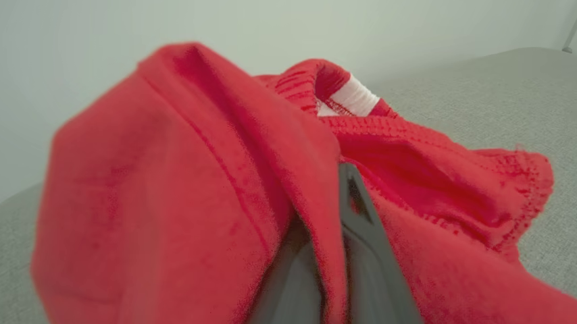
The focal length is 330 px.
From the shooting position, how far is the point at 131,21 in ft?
1.165

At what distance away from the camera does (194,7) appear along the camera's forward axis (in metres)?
0.374

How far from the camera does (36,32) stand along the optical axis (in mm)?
327

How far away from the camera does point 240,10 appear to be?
1.300ft

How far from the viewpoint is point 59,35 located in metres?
0.336

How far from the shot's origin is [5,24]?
314 millimetres

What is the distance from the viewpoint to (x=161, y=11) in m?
0.362

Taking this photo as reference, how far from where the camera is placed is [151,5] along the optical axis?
35.5 centimetres

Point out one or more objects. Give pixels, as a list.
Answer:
- clothing (174, 188)
